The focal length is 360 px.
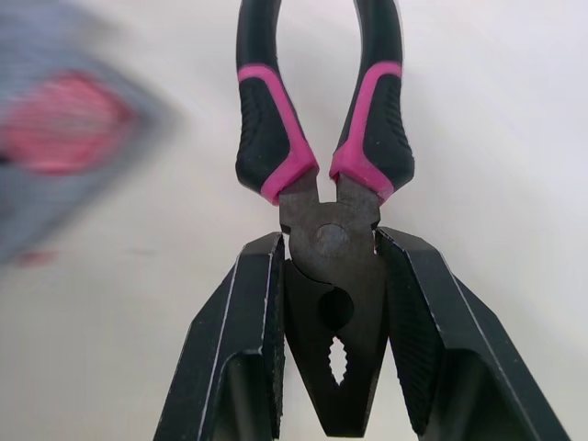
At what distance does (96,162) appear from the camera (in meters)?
0.19

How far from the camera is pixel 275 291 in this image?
0.238 ft

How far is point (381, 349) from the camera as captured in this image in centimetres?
8.2

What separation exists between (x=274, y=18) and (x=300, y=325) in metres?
0.08

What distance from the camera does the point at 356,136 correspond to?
9.2 cm

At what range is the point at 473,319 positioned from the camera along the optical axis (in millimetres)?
61

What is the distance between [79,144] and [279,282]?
0.17m

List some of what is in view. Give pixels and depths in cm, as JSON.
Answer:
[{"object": "pliers", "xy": [267, 138], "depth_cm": 9.2}]

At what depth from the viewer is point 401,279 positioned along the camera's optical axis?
7.5 cm

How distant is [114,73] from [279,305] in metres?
0.20

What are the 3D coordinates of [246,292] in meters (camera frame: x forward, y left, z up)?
(0.067, 0.009, -0.013)

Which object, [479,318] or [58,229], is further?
[58,229]

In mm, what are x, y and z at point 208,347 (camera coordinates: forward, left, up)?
(60, 14, -21)

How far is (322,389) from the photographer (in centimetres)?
8.1

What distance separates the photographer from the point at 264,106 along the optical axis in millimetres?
93

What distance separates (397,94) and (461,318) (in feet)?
0.20

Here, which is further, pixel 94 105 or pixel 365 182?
pixel 94 105

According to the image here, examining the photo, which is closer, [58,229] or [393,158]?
[393,158]
